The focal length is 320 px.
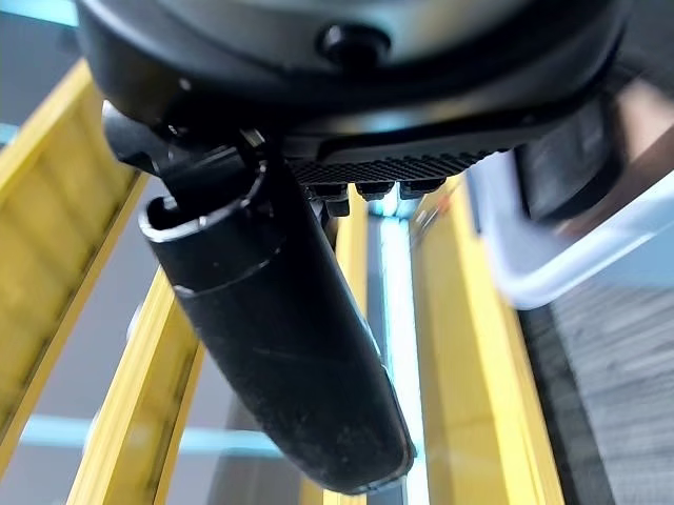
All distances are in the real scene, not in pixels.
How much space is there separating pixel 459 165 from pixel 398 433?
6.9cm

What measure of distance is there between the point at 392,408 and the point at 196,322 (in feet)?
0.174

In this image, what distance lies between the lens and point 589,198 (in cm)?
36.4

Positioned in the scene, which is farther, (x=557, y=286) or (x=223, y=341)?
(x=557, y=286)

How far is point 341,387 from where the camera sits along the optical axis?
0.071m

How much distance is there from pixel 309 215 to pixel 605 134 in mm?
439

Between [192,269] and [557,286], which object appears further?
[557,286]

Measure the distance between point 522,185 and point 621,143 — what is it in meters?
0.110

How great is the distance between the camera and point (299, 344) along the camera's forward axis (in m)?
0.065

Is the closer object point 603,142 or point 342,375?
point 342,375

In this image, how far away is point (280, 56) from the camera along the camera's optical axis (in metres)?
0.046

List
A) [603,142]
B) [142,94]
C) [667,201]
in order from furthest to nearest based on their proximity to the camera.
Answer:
1. [603,142]
2. [667,201]
3. [142,94]

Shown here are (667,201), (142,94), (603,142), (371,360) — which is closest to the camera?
(142,94)

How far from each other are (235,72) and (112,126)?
2.6 cm

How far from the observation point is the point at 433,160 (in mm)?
66

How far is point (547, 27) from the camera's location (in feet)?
0.132

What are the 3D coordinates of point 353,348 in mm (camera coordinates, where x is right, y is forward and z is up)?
(4, 71, -19)

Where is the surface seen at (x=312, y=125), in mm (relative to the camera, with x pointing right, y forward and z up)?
(-4, 54, 23)

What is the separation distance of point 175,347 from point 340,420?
65.4 centimetres

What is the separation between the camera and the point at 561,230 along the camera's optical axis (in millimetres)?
388

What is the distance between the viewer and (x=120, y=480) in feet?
1.644

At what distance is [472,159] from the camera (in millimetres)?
65

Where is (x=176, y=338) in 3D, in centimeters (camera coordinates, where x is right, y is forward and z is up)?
(-31.7, 63.0, -15.0)
